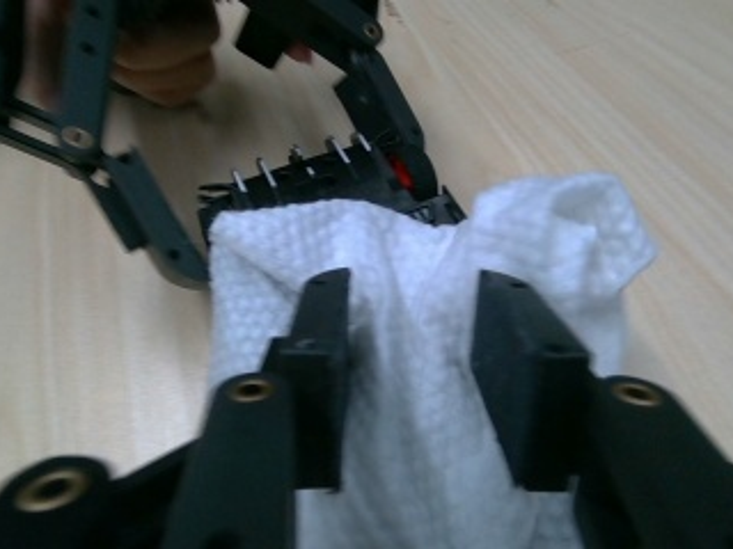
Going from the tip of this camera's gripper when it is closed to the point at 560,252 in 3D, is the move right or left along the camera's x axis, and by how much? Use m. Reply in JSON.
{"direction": "right", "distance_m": 0.029}

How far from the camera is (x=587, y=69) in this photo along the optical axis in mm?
230

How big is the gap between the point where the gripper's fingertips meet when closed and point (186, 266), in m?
0.06

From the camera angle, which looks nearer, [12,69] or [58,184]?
[12,69]

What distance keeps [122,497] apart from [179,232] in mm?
89

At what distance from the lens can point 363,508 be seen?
0.09 meters

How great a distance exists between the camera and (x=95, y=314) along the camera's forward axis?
0.17 metres

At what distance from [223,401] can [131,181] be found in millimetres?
90

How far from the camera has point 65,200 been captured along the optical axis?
0.652 ft

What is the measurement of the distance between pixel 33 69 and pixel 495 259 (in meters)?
0.14

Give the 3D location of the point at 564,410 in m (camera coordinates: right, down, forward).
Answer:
(0.027, 0.019, 0.069)

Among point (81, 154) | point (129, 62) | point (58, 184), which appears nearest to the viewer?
point (81, 154)

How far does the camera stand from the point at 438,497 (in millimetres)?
88

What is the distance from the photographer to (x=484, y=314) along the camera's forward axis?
0.09 meters

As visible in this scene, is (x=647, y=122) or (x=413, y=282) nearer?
(x=413, y=282)

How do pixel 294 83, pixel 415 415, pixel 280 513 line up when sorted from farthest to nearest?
pixel 294 83 → pixel 415 415 → pixel 280 513

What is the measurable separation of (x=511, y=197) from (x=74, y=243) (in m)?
0.16

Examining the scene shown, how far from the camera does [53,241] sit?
0.19 meters

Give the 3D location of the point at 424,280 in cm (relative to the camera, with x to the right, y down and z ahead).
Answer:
(1.1, 0.1, 9.7)

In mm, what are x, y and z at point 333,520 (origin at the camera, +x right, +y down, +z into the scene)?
(-6, 43, 87)

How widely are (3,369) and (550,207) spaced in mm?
166

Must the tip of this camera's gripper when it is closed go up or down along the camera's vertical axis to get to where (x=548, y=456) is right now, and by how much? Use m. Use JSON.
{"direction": "down", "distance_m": 0.019}

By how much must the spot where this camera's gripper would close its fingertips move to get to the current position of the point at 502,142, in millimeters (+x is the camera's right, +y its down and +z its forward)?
(47, -60, 91)

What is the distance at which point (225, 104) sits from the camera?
231 millimetres

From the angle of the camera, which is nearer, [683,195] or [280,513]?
[280,513]

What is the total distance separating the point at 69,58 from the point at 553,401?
13.8 cm

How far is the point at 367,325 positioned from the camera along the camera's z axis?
92mm
